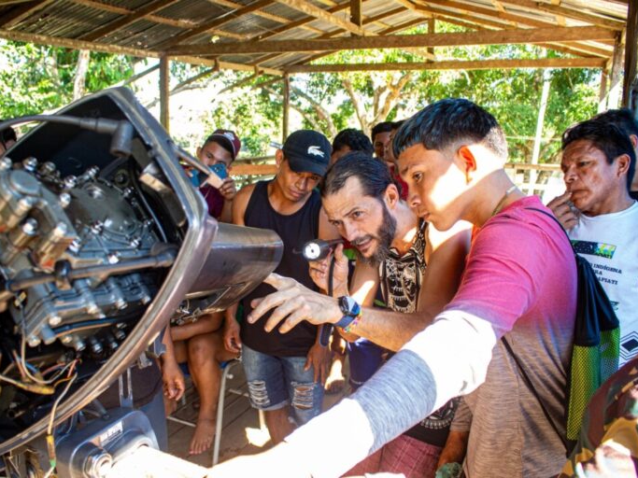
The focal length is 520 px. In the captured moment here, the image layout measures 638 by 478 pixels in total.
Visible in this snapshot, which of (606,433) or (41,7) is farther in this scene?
(41,7)

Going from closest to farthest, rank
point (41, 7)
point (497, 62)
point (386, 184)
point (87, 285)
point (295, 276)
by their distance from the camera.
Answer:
point (87, 285) < point (386, 184) < point (295, 276) < point (41, 7) < point (497, 62)

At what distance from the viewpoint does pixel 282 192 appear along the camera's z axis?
9.84 ft

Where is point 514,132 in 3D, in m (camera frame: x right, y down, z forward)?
(6.13, -3.36, 16.34)

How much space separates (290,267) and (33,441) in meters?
1.94

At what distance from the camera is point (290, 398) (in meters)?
3.10

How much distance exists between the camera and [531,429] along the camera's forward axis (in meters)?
1.50

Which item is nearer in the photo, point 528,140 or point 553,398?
point 553,398

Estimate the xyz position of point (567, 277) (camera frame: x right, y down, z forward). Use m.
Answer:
(0.66, 0.10, 1.38)

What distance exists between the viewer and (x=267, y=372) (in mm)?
3033

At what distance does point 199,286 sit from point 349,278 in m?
1.66

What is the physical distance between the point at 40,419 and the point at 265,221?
6.83 ft

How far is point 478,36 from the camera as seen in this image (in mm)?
6257

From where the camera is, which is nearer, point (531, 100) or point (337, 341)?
point (337, 341)

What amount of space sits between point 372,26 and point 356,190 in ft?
27.6

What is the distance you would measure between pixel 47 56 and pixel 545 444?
14464 mm

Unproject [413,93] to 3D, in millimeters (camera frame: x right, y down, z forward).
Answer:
(2935, -4521, 16135)

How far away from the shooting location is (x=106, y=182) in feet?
3.53

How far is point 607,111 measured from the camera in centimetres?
284

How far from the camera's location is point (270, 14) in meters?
7.42

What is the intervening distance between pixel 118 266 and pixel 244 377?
3838 mm

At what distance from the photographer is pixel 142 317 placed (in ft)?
2.92

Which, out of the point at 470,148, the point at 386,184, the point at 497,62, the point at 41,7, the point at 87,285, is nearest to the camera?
the point at 87,285
